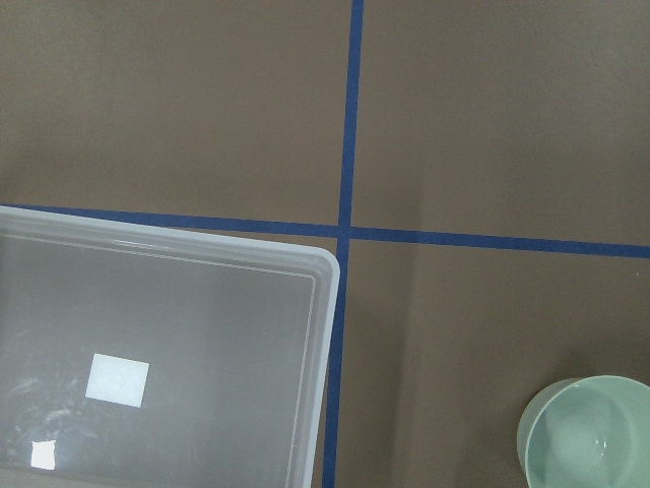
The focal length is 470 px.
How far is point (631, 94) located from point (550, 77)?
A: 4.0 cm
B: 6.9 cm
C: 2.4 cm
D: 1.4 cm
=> B
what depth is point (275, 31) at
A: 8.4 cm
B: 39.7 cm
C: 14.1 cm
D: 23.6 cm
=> B
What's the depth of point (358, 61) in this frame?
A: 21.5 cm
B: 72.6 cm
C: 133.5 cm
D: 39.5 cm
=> D
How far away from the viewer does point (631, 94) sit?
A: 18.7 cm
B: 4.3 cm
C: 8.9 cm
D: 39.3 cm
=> D
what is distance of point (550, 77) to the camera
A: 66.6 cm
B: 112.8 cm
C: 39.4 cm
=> C
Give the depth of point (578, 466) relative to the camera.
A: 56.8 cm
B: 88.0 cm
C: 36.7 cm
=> C
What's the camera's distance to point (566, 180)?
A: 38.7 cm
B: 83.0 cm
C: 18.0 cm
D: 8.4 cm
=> A
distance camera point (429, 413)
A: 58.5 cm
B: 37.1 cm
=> B
